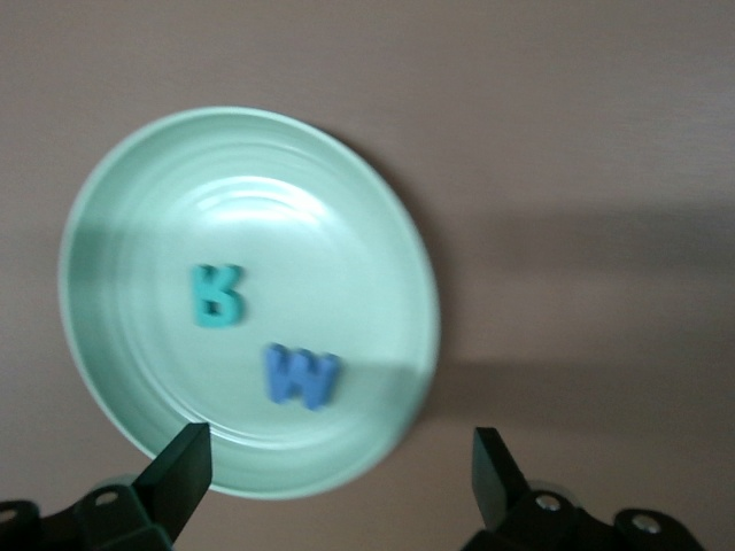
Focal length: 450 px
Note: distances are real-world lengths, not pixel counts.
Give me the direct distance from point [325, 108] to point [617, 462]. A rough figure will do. 9 in
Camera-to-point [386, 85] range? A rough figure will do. 8 in
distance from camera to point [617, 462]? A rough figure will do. 9 in
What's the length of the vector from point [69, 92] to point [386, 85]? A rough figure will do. 7 in
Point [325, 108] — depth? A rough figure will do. 9 in
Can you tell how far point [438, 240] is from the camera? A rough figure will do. 9 in
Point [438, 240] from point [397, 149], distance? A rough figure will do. 2 in
